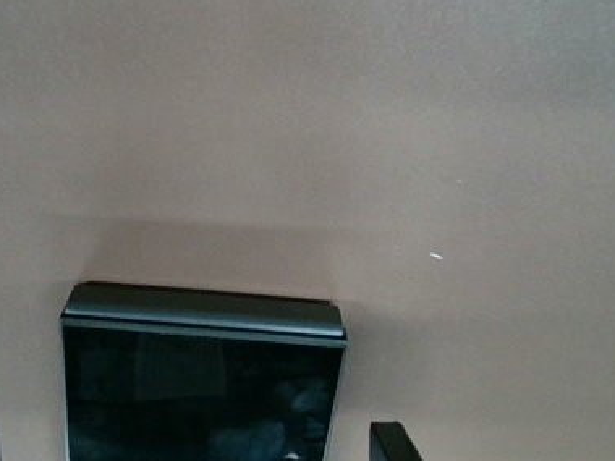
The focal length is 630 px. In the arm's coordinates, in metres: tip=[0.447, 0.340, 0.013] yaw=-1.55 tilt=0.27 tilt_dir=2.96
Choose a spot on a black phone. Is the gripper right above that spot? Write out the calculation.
Black phone: pixel (199, 392)
Spot straight below the gripper: (187, 424)
Offset right in the image ≈ 0.003 m
Offset up in the image ≈ 0.011 m
Image right, in the arm's axes = (cos(yaw), sin(yaw)) = (cos(-1.55), sin(-1.55)) = (0.021, -1.000)
Image up, in the arm's axes = (-sin(yaw), cos(yaw)) = (1.000, 0.021)
Move = offset right · image right + offset up · image up = 0.003 · (0.021, -1.000) + 0.011 · (1.000, 0.021) = (0.011, -0.003) m
New position = tip + move = (0.447, 0.340) + (0.011, -0.003) = (0.458, 0.337) m
Length of the move = √(0.011² + (-0.003)²) = 0.011 m
Lined up (within 0.02 m)? 0.011 < 0.02, so yes
